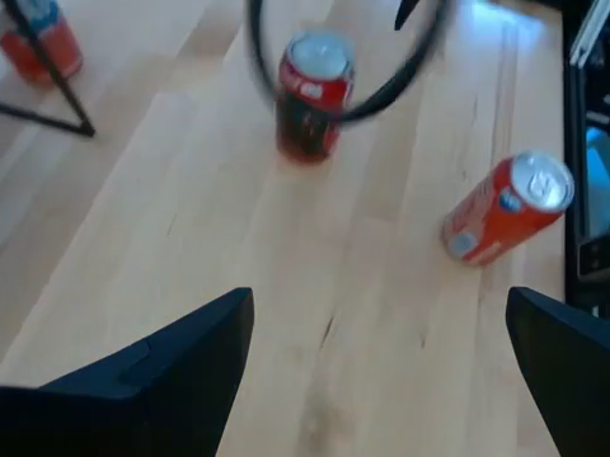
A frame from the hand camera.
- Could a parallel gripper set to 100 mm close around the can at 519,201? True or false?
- true
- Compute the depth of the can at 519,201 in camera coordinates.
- It's 31.4 cm away.
